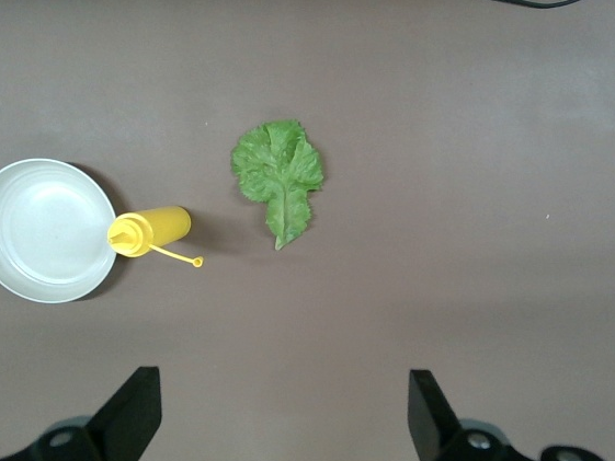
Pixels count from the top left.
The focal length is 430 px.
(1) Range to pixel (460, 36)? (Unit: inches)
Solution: 21.5 inches
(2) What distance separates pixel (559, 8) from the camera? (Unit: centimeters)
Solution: 53.6 centimeters
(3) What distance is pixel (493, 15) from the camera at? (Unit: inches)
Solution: 21.3 inches
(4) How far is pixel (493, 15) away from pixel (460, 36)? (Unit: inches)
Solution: 1.9 inches
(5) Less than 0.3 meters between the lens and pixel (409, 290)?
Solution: No
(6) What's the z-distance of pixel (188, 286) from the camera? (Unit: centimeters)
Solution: 60.7 centimeters
